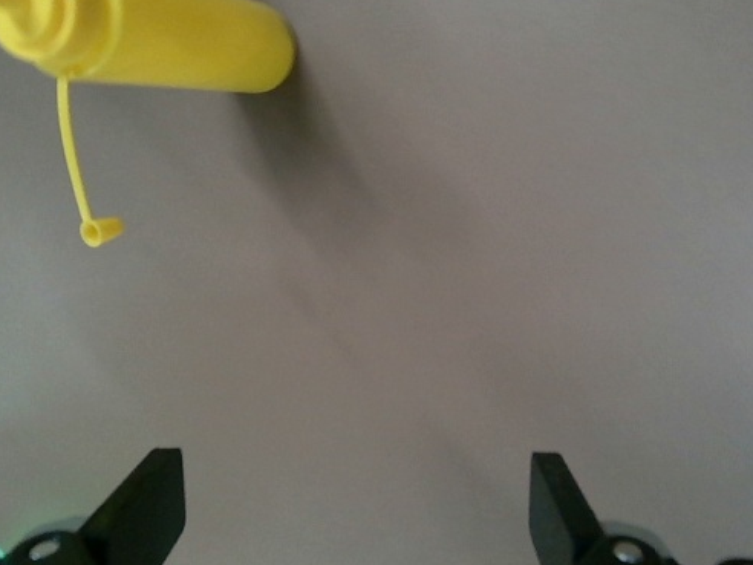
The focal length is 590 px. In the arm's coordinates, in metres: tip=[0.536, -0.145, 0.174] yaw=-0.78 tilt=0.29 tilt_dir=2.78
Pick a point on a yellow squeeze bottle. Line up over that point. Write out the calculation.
Yellow squeeze bottle: at (77, 9)
Where the gripper would land: (461, 289)
Gap right in the picture ≈ -0.103 m
Gap up in the picture ≈ 0.129 m
Picture right, in the arm's axes = (cos(yaw), sin(yaw)) = (cos(-0.78), sin(-0.78)) = (0.711, -0.703)
Picture up, in the arm's axes = (-sin(yaw), cos(yaw)) = (0.703, 0.711)
Move = gap right * picture right + gap up * picture up = -0.103 * (0.711, -0.703) + 0.129 * (0.703, 0.711) = (0.017, 0.164) m
New position = tip + move = (0.536, -0.145) + (0.017, 0.164) = (0.553, 0.019) m
Length of the move = sqrt(0.017^2 + 0.164^2) = 0.165 m
Lined up before moving (within 0.02 m)? 0.165 >= 0.02, so no
